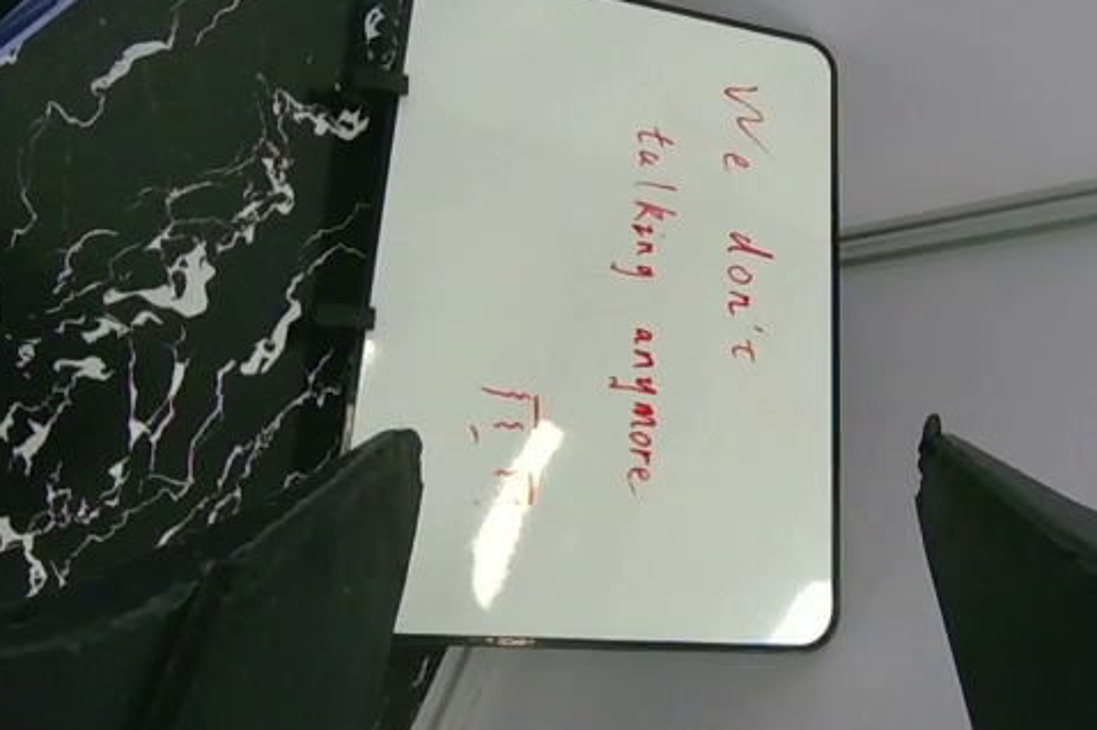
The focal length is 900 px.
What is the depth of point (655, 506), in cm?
53.0
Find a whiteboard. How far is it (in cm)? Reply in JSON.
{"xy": [607, 299], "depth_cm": 55.2}
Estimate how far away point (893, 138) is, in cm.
68.9
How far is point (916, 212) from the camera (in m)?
0.734
